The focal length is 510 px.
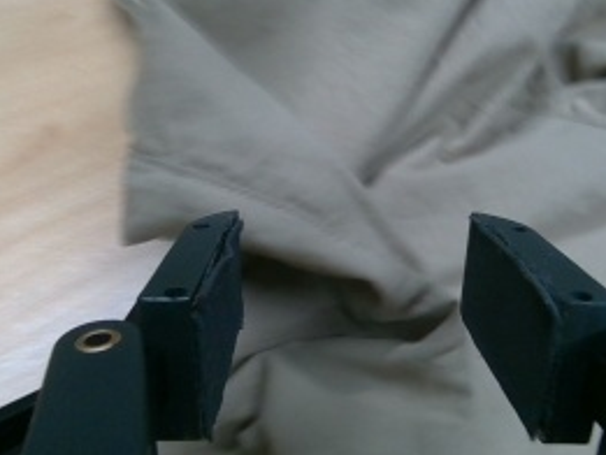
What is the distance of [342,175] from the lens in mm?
176

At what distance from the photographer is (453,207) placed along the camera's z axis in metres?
0.181

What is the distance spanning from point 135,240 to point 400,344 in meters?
0.094

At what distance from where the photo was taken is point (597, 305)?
0.222 feet

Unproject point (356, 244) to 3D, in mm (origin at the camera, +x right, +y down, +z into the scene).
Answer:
(17, 6, 166)

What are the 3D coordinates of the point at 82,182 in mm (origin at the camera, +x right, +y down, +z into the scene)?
(-80, -16, 183)

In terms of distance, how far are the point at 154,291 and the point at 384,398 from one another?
0.093m

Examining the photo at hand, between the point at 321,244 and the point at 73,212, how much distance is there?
0.291ft

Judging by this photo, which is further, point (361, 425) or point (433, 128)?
point (433, 128)

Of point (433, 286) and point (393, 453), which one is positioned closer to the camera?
point (393, 453)

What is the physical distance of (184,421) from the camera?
0.074 m

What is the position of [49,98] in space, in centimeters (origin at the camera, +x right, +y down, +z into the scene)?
(-10.1, -5.2, 20.0)

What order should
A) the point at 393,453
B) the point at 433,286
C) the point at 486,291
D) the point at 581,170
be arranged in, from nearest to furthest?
the point at 486,291, the point at 393,453, the point at 433,286, the point at 581,170

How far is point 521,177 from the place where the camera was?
0.186 metres

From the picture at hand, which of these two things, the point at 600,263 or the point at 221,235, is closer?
the point at 221,235

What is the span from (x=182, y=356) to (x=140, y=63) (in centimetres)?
16.6

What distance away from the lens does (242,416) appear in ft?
0.447

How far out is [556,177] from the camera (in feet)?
0.612

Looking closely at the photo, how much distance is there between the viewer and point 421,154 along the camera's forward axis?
0.630 ft

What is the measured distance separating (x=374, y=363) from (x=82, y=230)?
108mm

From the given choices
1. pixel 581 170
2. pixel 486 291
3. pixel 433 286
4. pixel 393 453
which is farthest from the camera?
pixel 581 170

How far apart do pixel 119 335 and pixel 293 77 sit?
0.497 feet

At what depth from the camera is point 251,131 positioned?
17.8 centimetres
